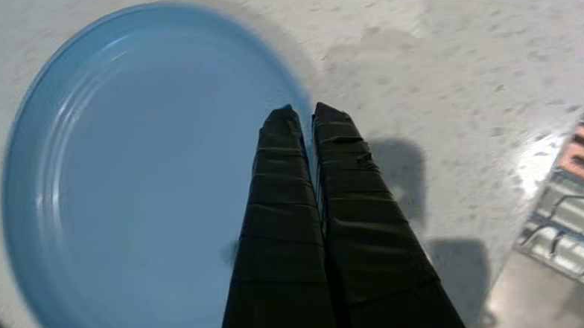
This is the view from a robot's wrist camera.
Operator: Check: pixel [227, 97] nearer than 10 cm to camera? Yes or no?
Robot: no
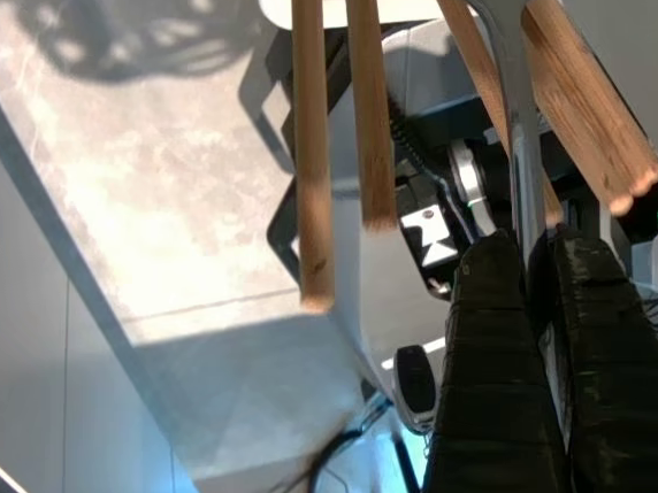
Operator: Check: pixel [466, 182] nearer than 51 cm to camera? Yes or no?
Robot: no
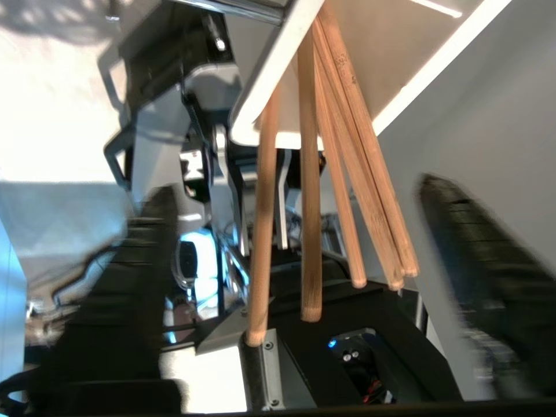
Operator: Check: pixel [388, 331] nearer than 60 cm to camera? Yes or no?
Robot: yes
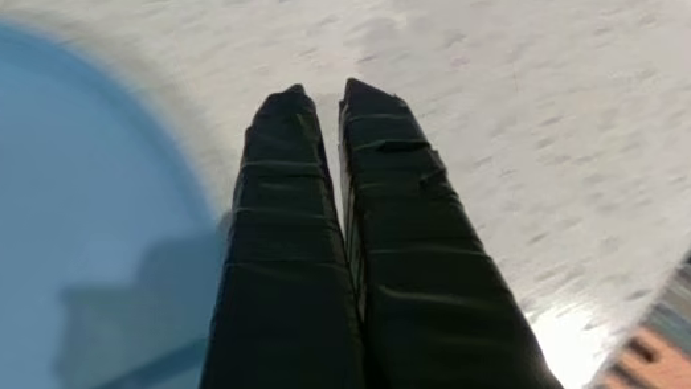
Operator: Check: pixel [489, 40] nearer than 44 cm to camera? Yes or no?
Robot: yes
